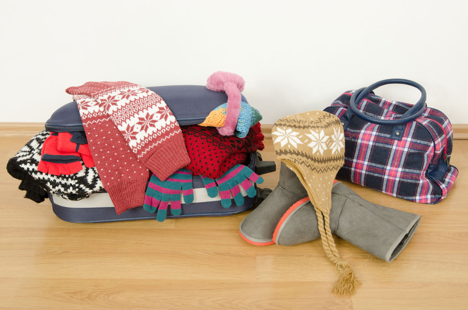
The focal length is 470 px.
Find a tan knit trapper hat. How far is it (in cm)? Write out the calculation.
Position in the image: (316, 172)
Edges: (301, 114), (347, 293)
Apparent span = √((347 − 301)² + (293 − 114)²) = 185 px
True span ≈ 43.4 cm
Depth = focal length × true span ÷ apparent span = 470 × 43.4 ÷ 185 = 110.3 cm
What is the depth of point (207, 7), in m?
1.375
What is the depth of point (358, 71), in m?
1.472
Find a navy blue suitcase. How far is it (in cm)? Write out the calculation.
Position in the image: (185, 115)
Edges: (50, 193), (273, 162)
Apparent span = √((273 − 50)² + (193 − 162)²) = 225 px
True span ≈ 56.0 cm
Depth = focal length × true span ÷ apparent span = 470 × 56.0 ÷ 225 = 117.0 cm
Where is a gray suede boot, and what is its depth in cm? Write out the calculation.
Position in the image: (350, 224)
Edges: (280, 219), (415, 229)
Apparent span = √((415 − 280)² + (229 − 219)²) = 135 px
True span ≈ 31.5 cm
Depth = focal length × true span ÷ apparent span = 470 × 31.5 ÷ 135 = 109.7 cm
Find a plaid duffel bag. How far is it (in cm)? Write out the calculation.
Position in the image: (395, 144)
Edges: (338, 97), (449, 189)
Apparent span = √((449 − 338)² + (189 − 97)²) = 144 px
True span ≈ 38.7 cm
Depth = focal length × true span ÷ apparent span = 470 × 38.7 ÷ 144 = 126.3 cm
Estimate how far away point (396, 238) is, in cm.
105.6
